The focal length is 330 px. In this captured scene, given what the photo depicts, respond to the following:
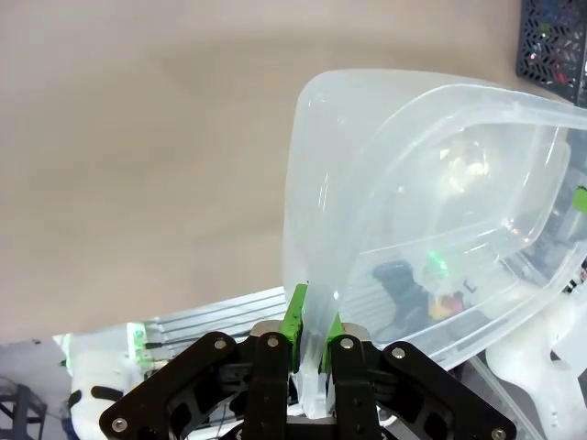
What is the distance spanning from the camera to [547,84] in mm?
358

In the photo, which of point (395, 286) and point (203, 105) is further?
point (203, 105)

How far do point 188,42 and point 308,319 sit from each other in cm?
26.6

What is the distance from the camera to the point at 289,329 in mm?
115

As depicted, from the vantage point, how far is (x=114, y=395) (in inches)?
16.66

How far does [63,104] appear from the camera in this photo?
0.808 feet

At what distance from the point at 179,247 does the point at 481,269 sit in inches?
12.78

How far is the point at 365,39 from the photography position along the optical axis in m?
0.316

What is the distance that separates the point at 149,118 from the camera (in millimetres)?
289

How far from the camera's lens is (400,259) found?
25.7 cm

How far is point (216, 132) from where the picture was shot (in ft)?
1.055

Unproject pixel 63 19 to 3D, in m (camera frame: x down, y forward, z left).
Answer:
(-0.183, 0.203, 0.205)

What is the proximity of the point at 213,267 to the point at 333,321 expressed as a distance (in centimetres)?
31.7

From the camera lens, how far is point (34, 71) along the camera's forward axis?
21.6 cm

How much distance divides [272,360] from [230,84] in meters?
0.275

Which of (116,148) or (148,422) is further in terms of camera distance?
(116,148)

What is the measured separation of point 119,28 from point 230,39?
0.346ft

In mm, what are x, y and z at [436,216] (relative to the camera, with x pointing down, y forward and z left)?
(-6, 240, -109)

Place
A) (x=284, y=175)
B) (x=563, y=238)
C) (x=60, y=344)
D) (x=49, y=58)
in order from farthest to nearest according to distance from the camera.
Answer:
(x=60, y=344)
(x=284, y=175)
(x=563, y=238)
(x=49, y=58)

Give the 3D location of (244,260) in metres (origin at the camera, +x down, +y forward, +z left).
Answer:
(0.046, 0.424, 0.064)

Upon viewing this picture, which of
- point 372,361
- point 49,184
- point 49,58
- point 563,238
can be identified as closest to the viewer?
point 372,361

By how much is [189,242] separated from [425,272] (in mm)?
262

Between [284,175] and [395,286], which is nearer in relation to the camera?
[395,286]
